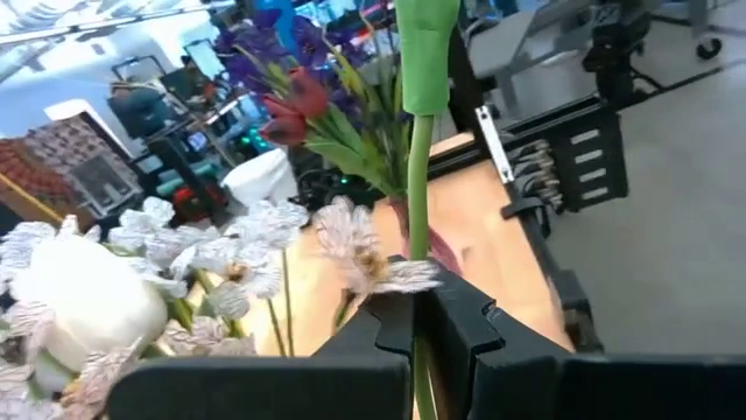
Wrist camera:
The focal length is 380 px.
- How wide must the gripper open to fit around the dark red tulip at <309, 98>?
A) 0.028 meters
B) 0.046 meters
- B)
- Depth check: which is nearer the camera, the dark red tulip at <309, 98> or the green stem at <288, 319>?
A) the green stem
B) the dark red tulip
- B)
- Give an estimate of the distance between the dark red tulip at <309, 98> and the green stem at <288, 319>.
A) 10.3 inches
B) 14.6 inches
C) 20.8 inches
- B)
